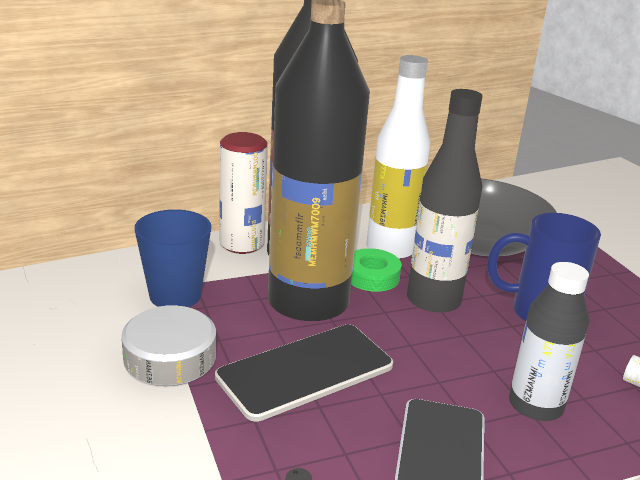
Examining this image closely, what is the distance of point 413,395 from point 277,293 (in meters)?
0.181

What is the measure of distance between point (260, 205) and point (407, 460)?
368 mm

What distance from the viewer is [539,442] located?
661 mm

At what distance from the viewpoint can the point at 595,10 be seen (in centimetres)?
378.4

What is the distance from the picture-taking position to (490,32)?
1.323 m

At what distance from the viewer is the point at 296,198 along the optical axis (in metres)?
0.733

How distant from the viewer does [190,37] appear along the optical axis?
107.7cm

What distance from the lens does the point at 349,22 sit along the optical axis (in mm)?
1185

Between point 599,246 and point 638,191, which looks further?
point 638,191

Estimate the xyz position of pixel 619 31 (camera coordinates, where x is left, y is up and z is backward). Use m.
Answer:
(-1.432, 0.997, -3.714)

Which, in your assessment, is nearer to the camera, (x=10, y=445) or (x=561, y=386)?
(x=10, y=445)

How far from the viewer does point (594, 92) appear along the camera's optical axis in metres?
3.903

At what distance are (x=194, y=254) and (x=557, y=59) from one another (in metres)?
3.651

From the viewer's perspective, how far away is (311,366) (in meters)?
0.718

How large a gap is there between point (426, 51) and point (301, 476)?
856 millimetres

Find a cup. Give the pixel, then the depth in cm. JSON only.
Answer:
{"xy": [173, 262], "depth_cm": 76.1}

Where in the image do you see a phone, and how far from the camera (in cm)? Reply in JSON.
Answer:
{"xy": [301, 371], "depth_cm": 71.1}

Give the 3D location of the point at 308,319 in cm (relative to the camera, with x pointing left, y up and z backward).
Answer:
(1.2, -8.1, -79.5)

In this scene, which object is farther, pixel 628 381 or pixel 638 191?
pixel 638 191
